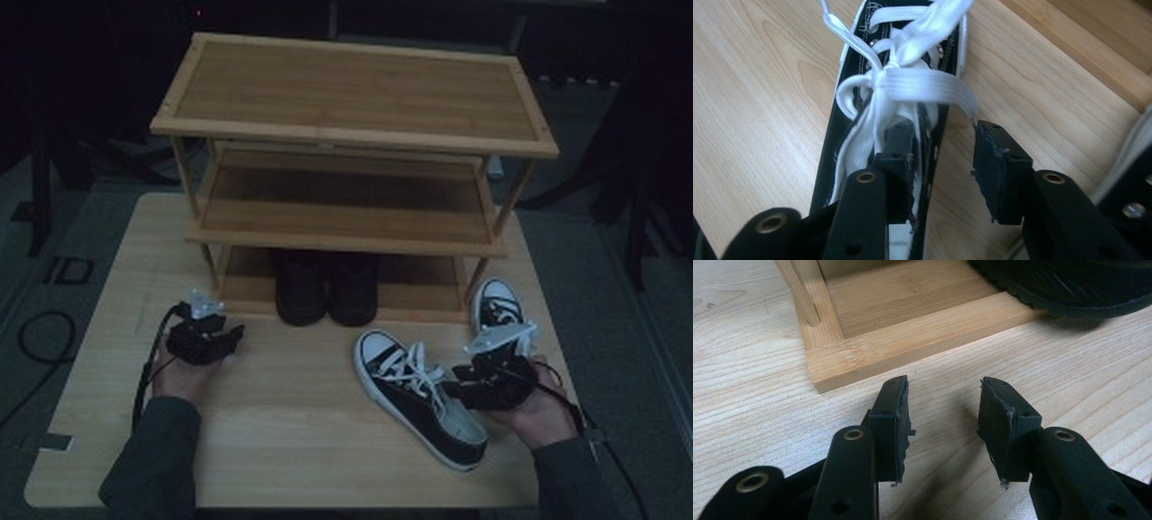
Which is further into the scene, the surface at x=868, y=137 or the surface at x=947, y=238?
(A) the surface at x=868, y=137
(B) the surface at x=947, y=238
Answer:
B
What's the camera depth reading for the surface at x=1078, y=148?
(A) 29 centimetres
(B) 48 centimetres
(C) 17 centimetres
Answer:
C
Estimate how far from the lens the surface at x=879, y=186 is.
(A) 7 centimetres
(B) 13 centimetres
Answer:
A
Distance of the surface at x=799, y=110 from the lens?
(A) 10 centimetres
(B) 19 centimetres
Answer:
B
